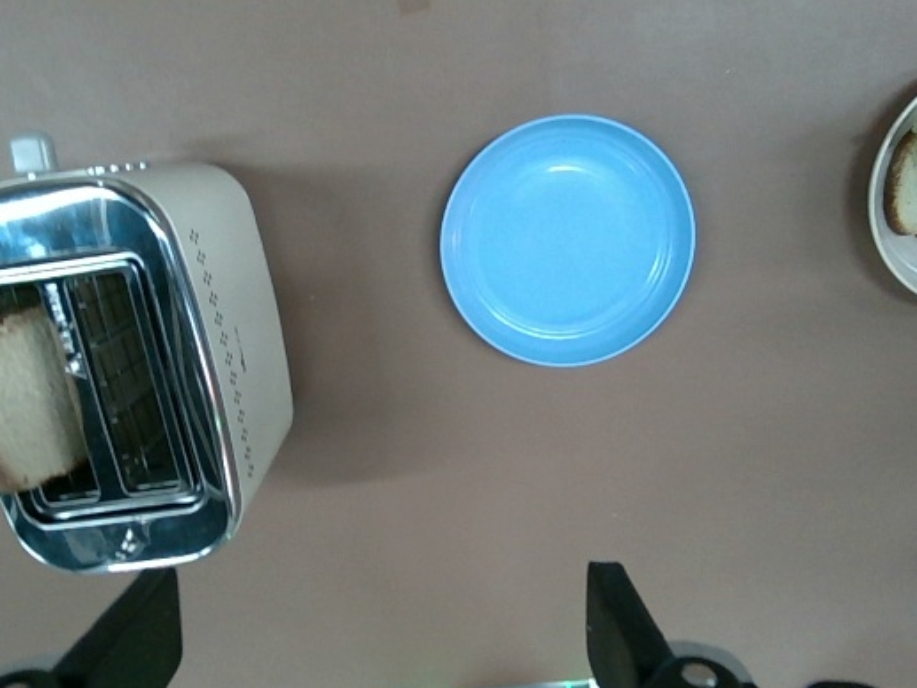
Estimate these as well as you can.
Pushing the toaster from its left side in the image, would it travel toward the edge or the middle of the photo?
the middle
From the viewpoint of someone looking back toward the camera, is the toaster on their left or right?
right
